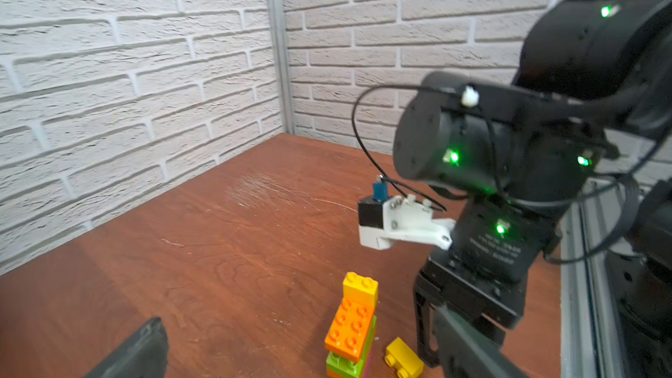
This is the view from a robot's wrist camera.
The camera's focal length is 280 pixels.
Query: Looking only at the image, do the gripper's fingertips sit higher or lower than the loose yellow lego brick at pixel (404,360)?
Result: Higher.
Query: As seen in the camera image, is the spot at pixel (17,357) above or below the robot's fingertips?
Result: Below.
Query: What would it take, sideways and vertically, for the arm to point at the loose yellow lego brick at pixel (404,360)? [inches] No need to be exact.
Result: 4 inches right and 8 inches down.
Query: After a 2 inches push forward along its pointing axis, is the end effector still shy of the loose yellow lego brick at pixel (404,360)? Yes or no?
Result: Yes.
